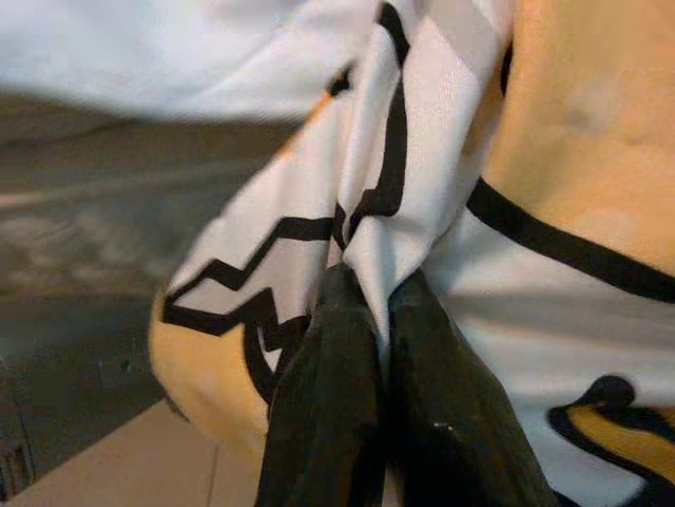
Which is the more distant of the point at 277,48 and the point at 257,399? the point at 277,48
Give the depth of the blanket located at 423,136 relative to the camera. around 82 mm
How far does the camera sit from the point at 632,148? around 80 mm
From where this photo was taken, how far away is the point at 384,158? around 87 mm
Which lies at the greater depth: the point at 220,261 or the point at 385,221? the point at 220,261
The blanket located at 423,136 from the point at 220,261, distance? around 69 mm
